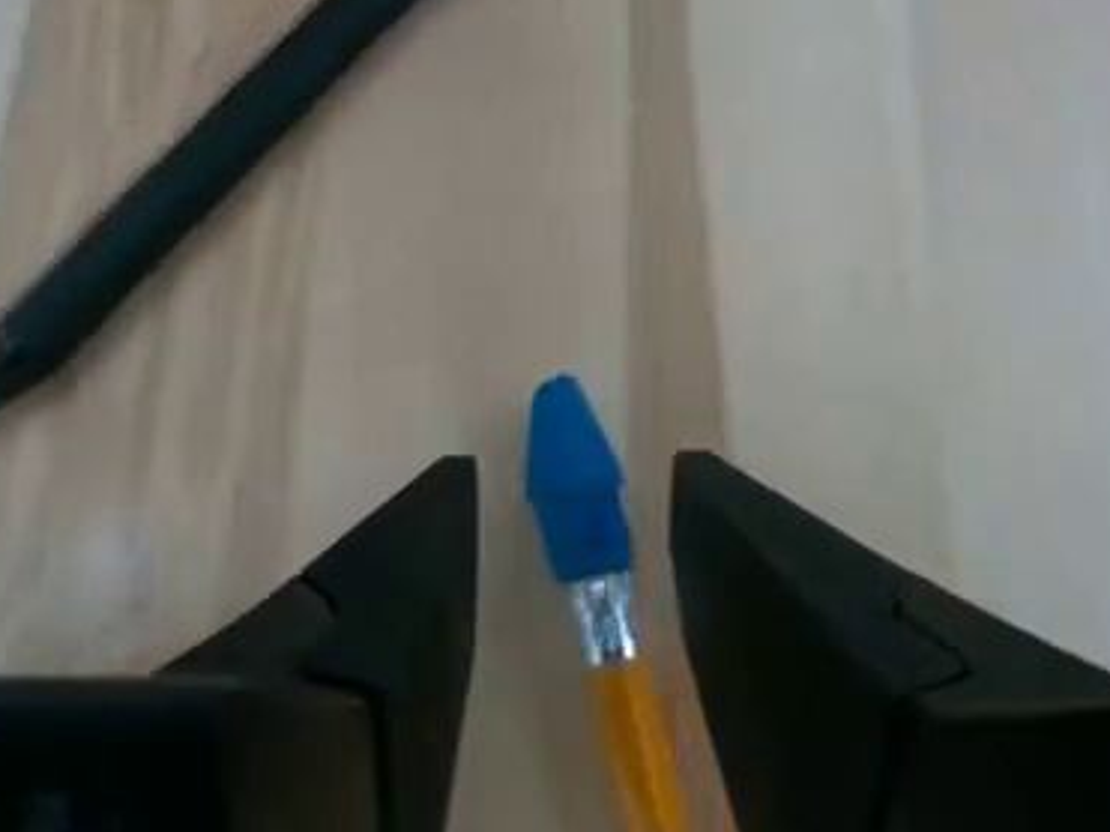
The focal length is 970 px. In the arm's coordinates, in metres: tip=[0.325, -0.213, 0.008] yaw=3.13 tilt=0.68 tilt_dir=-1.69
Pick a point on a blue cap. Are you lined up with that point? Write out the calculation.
Blue cap: at (566, 471)
Spot straight below the gripper: (571, 509)
Offset right in the picture ≈ 0.000 m
Offset up in the picture ≈ 0.004 m
Picture right, in the arm's axes = (cos(yaw), sin(yaw)) = (cos(3.13), sin(3.13)) = (-1.000, 0.012)
Picture up, in the arm's axes = (-sin(yaw), cos(yaw)) = (-0.012, -1.000)
Move = offset right × picture right + offset up × picture up = 0.000 × (-1.000, 0.012) + 0.004 × (-0.012, -1.000) = (0.000, -0.004) m
Goal = tip + move = (0.325, -0.213) + (0.000, -0.004) = (0.325, -0.217) m
Distance to move = √(0.000² + (-0.004)²) = 0.004 m
Lined up (within 0.02 m)? 0.004 < 0.02, so yes
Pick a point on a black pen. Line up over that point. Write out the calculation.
Black pen: at (276, 85)
Spot straight below the gripper: (571, 509)
Offset right in the picture ≈ -0.040 m
Offset up in the picture ≈ 0.059 m
Picture right, in the arm's axes = (cos(yaw), sin(yaw)) = (cos(3.13), sin(3.13)) = (-1.000, 0.012)
Picture up, in the arm's axes = (-sin(yaw), cos(yaw)) = (-0.012, -1.000)
Move = offset right × picture right + offset up × picture up = -0.040 × (-1.000, 0.012) + 0.059 × (-0.012, -1.000) = (0.039, -0.059) m
Goal = tip + move = (0.325, -0.213) + (0.039, -0.059) = (0.364, -0.272) m
Distance to move = √(0.039² + (-0.059)²) = 0.071 m
Lined up already (within 0.02 m)? 0.071 ≥ 0.02, so no
